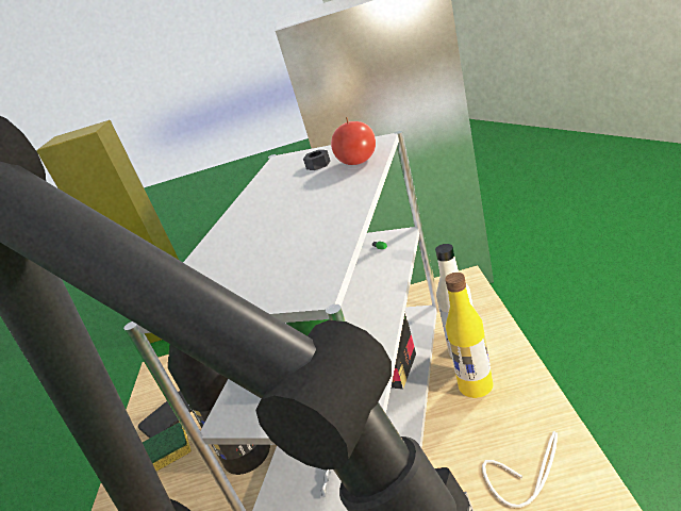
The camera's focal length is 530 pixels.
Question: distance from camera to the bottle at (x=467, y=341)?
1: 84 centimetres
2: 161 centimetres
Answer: 1

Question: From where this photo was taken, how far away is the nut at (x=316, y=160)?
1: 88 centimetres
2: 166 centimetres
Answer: 1

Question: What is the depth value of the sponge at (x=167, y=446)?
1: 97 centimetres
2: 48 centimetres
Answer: 1

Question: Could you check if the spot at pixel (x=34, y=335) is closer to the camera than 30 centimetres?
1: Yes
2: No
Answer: 2

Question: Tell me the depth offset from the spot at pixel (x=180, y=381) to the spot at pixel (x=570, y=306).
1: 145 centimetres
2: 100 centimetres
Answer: 1

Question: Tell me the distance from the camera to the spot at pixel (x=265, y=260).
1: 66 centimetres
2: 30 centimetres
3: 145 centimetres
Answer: 1

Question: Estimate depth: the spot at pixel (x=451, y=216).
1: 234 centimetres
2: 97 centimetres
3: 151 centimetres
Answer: 1

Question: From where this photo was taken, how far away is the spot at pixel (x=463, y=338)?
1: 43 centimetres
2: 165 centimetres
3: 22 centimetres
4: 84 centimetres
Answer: 4

